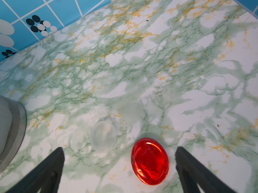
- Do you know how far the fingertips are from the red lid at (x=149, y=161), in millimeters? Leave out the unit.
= 127
